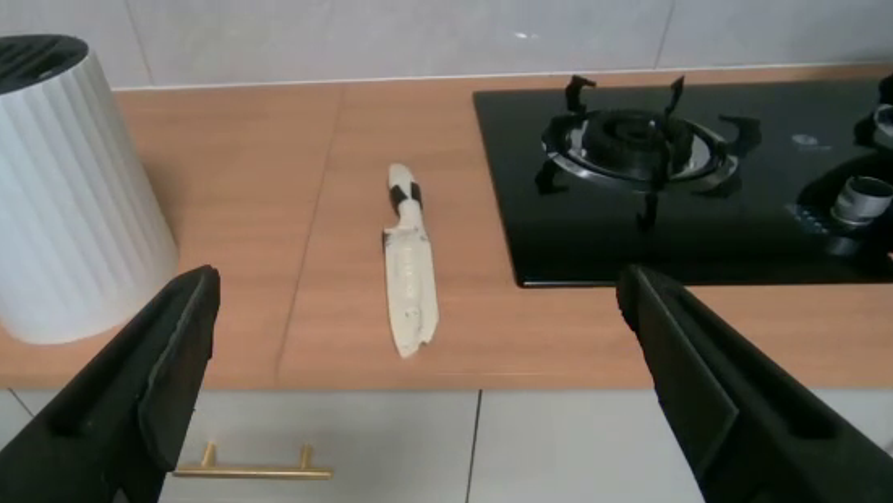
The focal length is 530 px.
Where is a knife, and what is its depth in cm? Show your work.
Pixel: (409, 281)
Edge pixels: (384, 262), (432, 257)
Size in the image = √((432 − 384)² + (262 − 257)²) = 48 px
Real size ≈ 4.3 cm
Distance = focal length × real size / size in the image = 530 × 4.3 / 48 = 47.5 cm
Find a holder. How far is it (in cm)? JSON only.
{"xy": [26, 187], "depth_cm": 34.6}
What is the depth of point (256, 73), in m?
0.825
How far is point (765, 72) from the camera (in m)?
0.767
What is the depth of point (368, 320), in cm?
42.0
